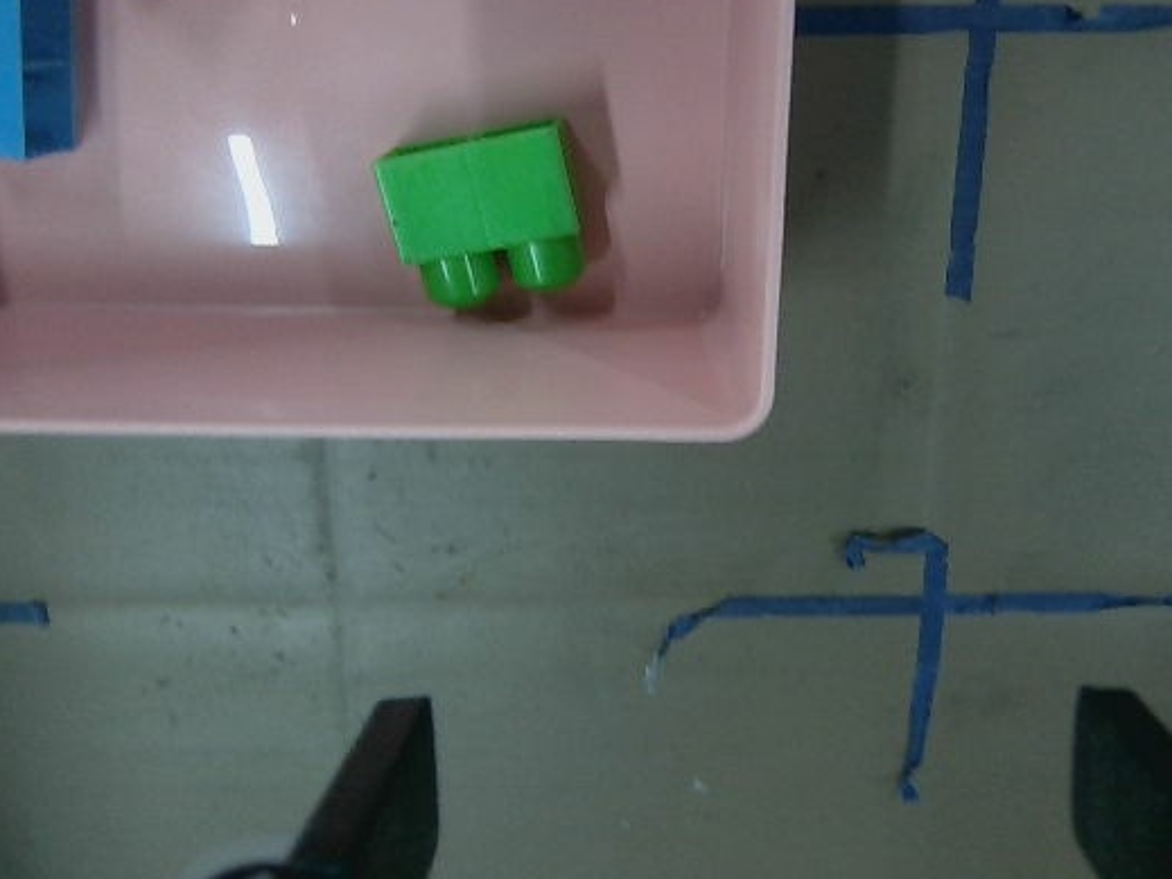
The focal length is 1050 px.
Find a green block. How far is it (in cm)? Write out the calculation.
Position in the image: (468, 199)
Opposite edges: (396, 234), (572, 202)
Size in pixels = √((572 - 396)² + (234 - 202)²) = 179 px
Real size ≈ 6.2 cm
Depth = focal length · real size / size in pixels = 1050 · 6.2 / 179 = 36.4 cm
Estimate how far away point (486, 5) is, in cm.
36.8
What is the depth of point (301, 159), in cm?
38.4
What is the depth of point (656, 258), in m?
0.397
